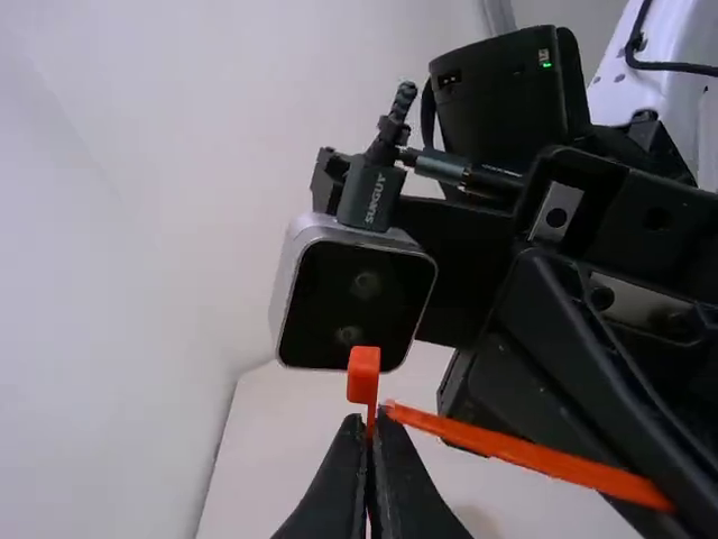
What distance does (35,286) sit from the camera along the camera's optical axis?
0.572m

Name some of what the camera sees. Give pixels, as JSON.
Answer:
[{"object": "grey cable plug", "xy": [373, 197]}]

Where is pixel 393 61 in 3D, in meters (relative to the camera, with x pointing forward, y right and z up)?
(0.812, 0.046, 0.396)

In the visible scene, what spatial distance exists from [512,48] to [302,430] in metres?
0.682

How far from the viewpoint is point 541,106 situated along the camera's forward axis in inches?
7.50

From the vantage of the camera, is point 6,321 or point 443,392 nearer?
point 443,392

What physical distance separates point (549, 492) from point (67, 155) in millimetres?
907

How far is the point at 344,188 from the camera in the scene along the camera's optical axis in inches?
4.88

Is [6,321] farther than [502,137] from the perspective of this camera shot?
Yes

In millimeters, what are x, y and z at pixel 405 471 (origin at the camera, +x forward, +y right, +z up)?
(66, 6, -30)

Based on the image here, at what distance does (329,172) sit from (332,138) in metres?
0.746

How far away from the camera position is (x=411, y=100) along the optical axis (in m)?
0.120

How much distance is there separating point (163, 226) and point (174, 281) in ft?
0.388

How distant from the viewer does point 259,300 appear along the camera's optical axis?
951mm

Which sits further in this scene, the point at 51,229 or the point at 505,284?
the point at 51,229

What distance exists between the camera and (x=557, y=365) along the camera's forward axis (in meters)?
0.100

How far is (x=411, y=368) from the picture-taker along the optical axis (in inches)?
30.24

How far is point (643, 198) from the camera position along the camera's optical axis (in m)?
0.120
